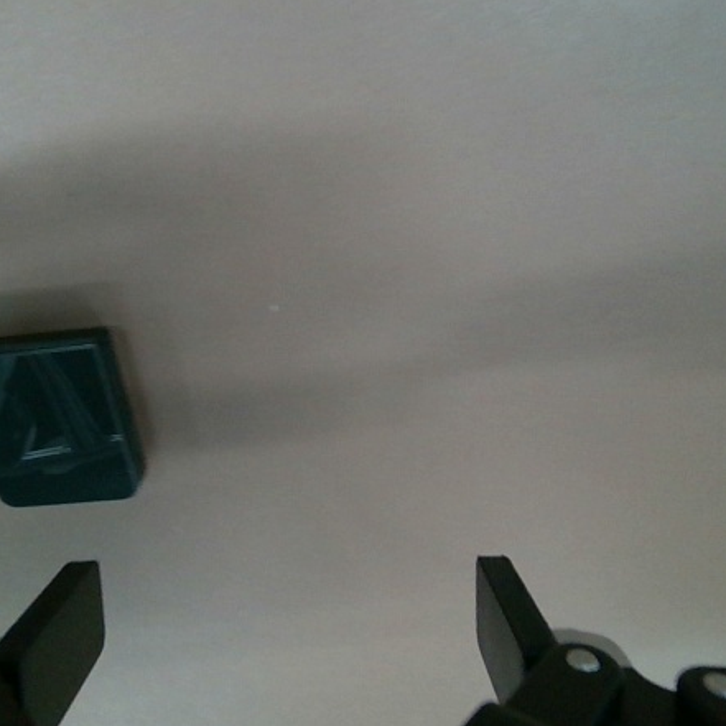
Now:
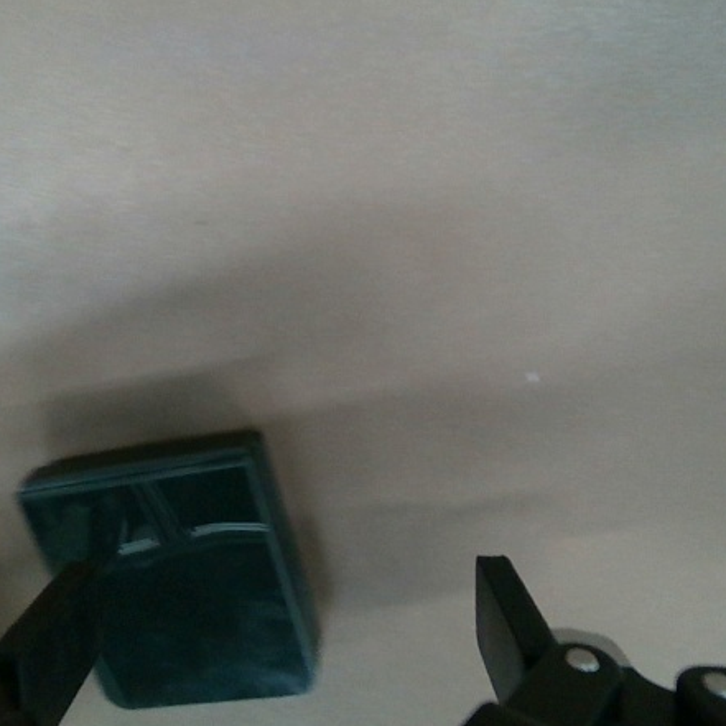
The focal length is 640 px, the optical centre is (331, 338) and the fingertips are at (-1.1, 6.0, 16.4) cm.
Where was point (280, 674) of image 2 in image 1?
[113, 484]
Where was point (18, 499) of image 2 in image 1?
out of view
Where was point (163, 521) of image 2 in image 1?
[58, 387]
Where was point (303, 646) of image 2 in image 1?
[129, 466]
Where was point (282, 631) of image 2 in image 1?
[115, 454]
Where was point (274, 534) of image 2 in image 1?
[111, 394]
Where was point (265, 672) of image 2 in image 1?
[104, 482]
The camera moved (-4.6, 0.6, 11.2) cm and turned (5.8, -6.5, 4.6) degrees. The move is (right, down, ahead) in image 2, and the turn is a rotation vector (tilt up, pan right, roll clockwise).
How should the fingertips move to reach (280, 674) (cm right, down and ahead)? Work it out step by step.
Same point in image 1: (113, 484)
Lens distortion: small
With the camera's turn undone = (113, 484) rotated by (-5.8, 6.5, -4.6) degrees = (201, 563)
Disparity in y = 563 - 674 = -111 px
Pixels from centre = 563 - 338 = 225 px
Depth = (focal length * move down - pixels from centre * move ahead) / disparity = (640 * 0.6 - 225 * 11.2) / (-111) = (384 - 2520) / (-111) = -2136 / (-111) = 19.2 cm
Right of the camera = (x - centre x) * depth / focal length = (280 - 331) * 19.2 / 640 = -1.5 cm
Down from the camera = (y - centre y) * depth / focal length = (674 - 338) * 19.2 / 640 = 10.1 cm
From the fingertips = (right, down, depth) - fingertips = (-1.5, 10.1, 19.2) - (-1.1, 6.0, 16.4) = (-0.4, 4.1, 2.8) cm
Between the fingers? no
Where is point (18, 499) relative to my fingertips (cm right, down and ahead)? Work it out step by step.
Same point in image 1: out of view, so can't triangulate
Depth ≈ 18.1 cm
Right of the camera = (x - centre x) * depth / focal length = (18 - 331) * 18.1 / 640 = -8.9 cm
Down from the camera = (y - centre y) * depth / focal length = (499 - 338) * 18.1 / 640 = 4.6 cm
From the fingertips = (right, down, depth) - fingertips = (-8.9, 4.6, 18.1) - (-1.1, 6.0, 16.4) = (-7.8, -1.4, 1.7) cm
Between the fingers? no
